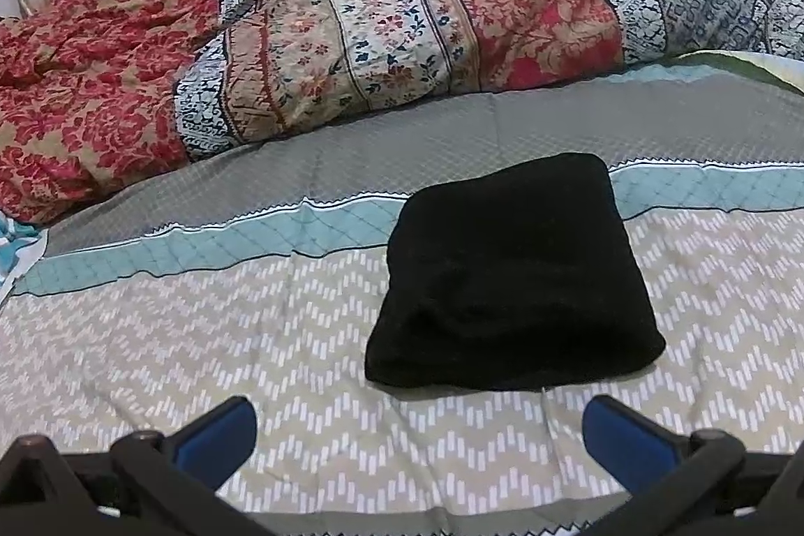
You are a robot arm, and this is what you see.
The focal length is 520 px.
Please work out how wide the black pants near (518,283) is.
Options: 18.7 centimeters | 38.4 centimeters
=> 18.7 centimeters
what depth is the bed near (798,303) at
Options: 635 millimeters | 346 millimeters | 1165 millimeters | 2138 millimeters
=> 346 millimeters
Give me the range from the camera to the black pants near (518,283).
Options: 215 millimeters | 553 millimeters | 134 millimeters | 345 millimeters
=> 345 millimeters
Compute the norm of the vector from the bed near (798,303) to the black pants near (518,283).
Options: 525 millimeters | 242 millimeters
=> 242 millimeters
